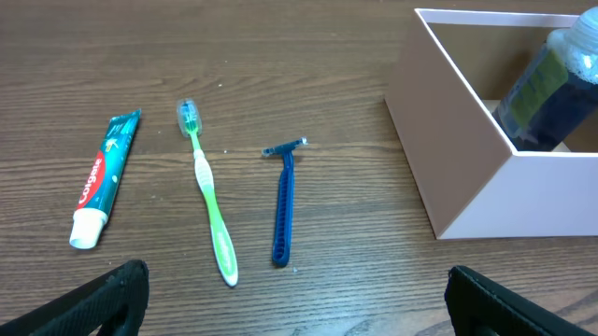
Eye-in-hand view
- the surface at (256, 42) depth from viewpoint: 42.3 centimetres
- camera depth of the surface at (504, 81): 33.2 centimetres
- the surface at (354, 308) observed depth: 20.2 centimetres
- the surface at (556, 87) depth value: 23.9 centimetres
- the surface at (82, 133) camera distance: 29.0 centimetres
